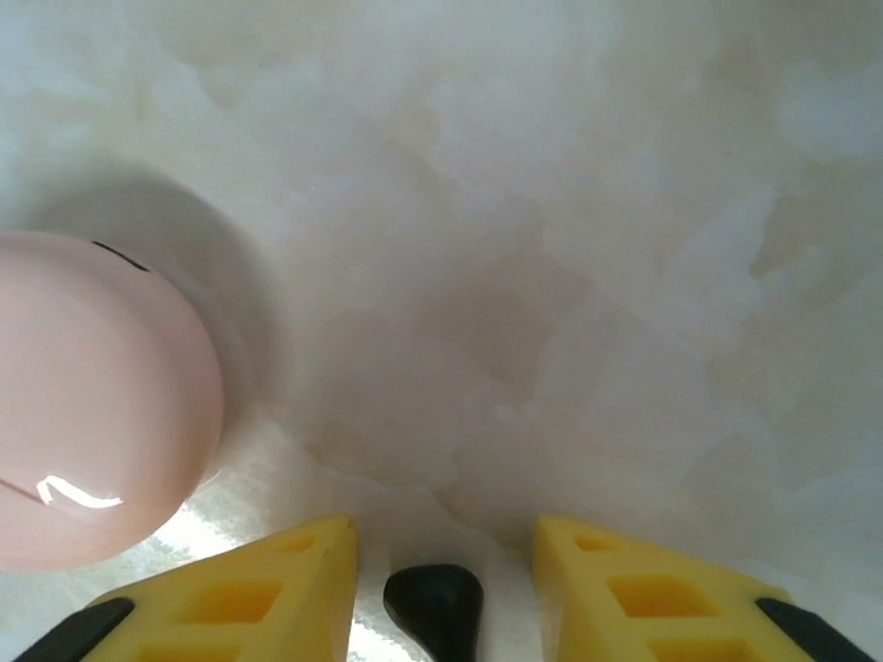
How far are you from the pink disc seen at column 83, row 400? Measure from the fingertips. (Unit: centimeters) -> 5.9 centimeters
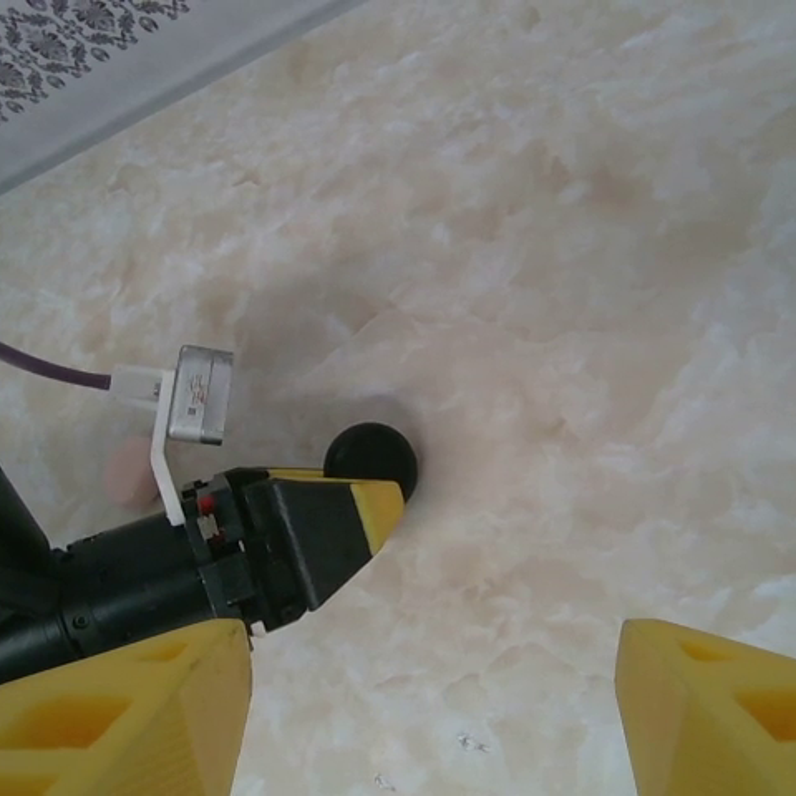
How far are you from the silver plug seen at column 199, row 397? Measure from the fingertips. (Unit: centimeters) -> 21.5 centimeters
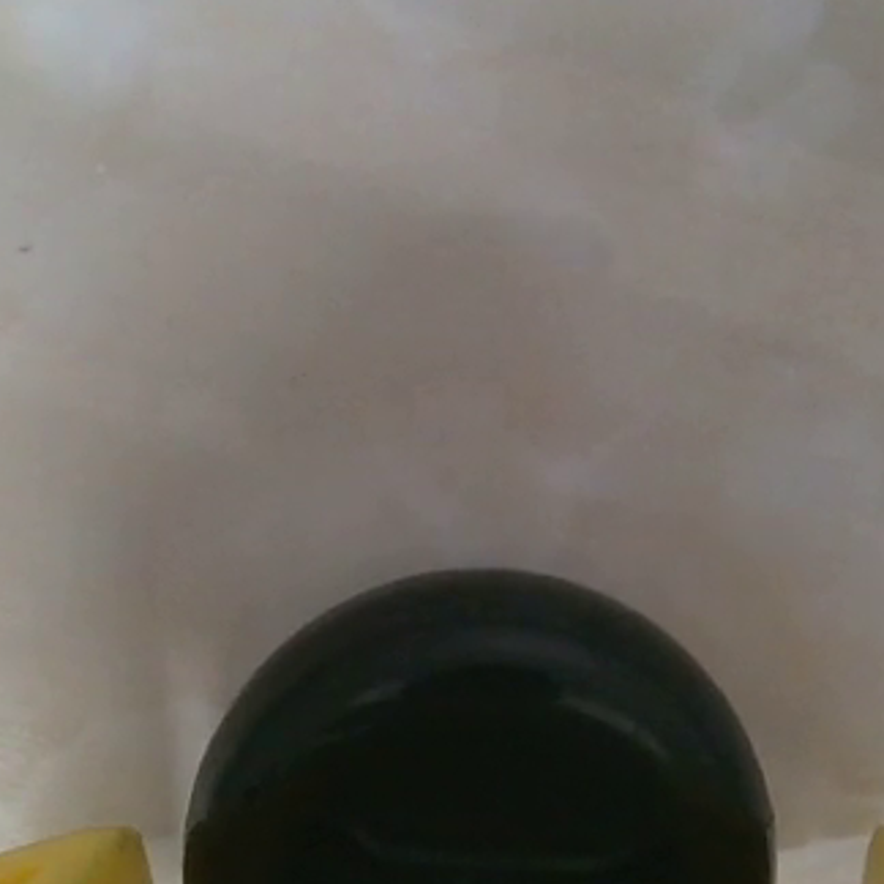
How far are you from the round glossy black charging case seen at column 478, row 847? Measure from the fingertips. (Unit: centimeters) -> 1.2 centimeters
